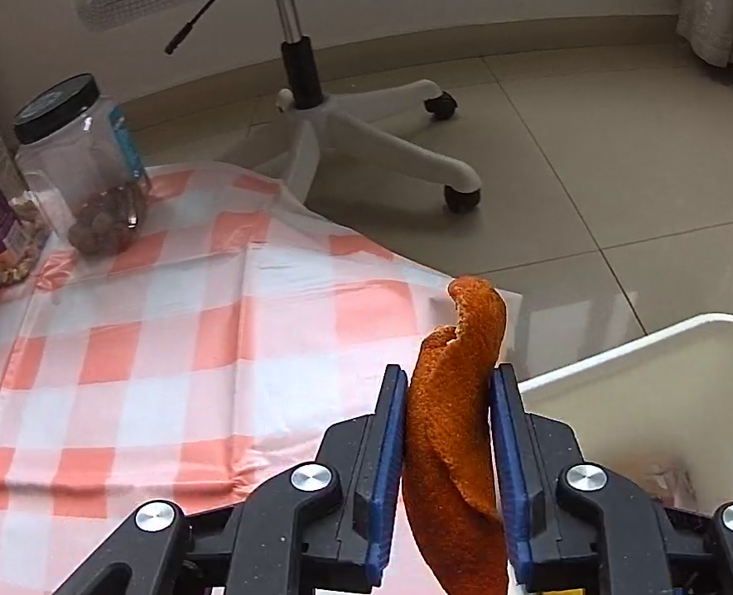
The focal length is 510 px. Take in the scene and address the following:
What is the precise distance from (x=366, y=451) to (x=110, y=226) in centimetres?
45.3

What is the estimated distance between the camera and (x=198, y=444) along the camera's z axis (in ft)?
1.014

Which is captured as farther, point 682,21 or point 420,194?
point 682,21

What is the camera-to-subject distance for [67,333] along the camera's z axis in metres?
0.402

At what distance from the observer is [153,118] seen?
128.5 cm

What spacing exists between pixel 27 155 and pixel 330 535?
0.464 metres

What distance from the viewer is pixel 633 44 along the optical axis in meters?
1.156

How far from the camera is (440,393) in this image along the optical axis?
0.358 ft

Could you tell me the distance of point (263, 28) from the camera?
1.141 m

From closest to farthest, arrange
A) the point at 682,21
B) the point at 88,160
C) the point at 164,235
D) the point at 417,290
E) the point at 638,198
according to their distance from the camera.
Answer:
the point at 417,290 → the point at 88,160 → the point at 164,235 → the point at 638,198 → the point at 682,21

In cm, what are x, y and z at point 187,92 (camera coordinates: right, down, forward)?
(-50.1, -53.5, 124.3)

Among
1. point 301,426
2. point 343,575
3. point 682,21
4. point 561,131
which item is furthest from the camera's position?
point 682,21

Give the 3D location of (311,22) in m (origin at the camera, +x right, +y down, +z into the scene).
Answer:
(-0.159, -0.677, 1.143)

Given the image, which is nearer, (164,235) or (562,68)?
(164,235)

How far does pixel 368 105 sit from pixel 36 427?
74.2 cm

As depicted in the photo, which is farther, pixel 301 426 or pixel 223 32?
pixel 223 32

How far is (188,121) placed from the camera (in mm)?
1255

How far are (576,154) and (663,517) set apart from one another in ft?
2.991

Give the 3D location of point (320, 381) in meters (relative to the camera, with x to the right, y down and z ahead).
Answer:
(-0.030, 0.054, 0.325)

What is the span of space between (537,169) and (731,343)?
0.630 m

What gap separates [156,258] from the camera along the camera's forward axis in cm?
44.2

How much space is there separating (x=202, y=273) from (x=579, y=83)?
1.000 meters

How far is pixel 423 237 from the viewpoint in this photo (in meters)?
0.783
